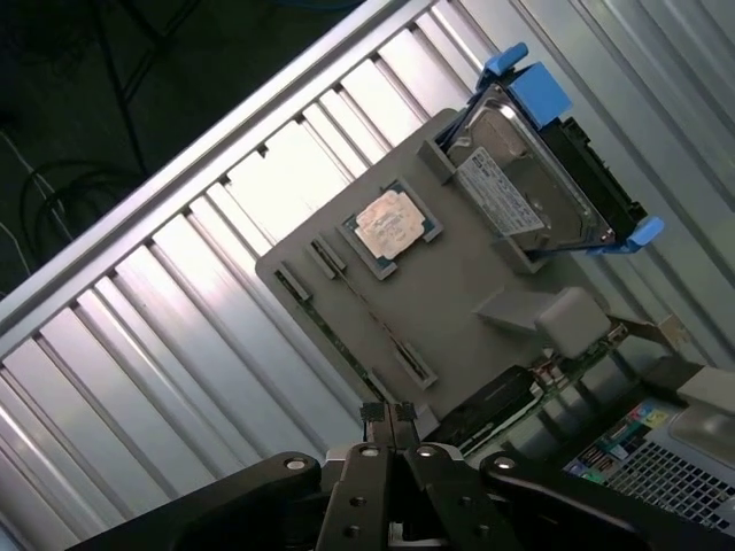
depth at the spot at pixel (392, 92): 36.9 centimetres
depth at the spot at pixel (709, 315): 38.0 centimetres
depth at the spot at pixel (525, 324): 26.4 centimetres
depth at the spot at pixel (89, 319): 36.8 centimetres
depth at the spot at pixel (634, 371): 37.6 centimetres
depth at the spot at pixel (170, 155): 117.7 centimetres
